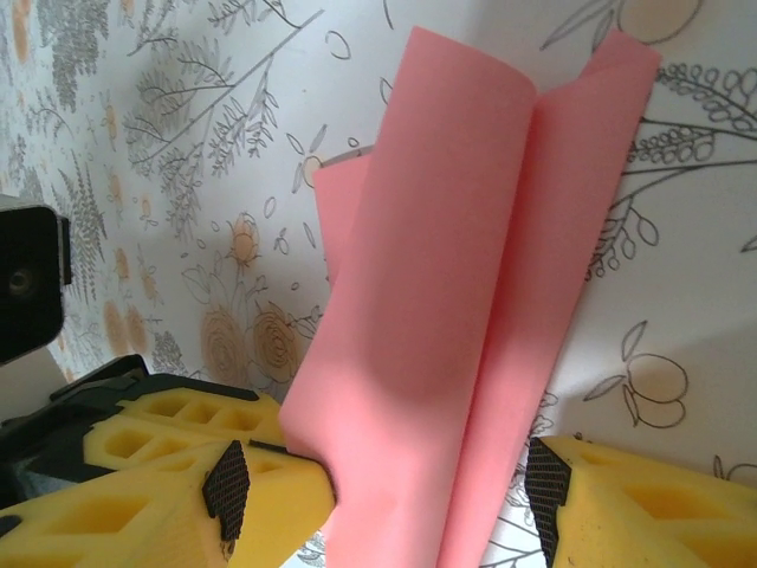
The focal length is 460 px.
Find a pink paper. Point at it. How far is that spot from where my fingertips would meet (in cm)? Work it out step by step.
Where the fingertips would meet: pixel (387, 459), depth ≈ 9.3 cm
Pink paper: pixel (376, 402), depth ≈ 10.2 cm
Forward = object depth - fingertip depth = 10.2 - 9.3 = 0.9 cm
Right of the fingertips ≈ -0.2 cm
Down from the fingertips ≈ -0.9 cm
Straight-line distance = √(forward² + right² + down²) = √(0.9² + (-0.2)² + (-0.9)²) = 1.3 cm
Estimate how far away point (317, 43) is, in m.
0.124
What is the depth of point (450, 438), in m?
0.099
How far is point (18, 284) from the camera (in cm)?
12.5
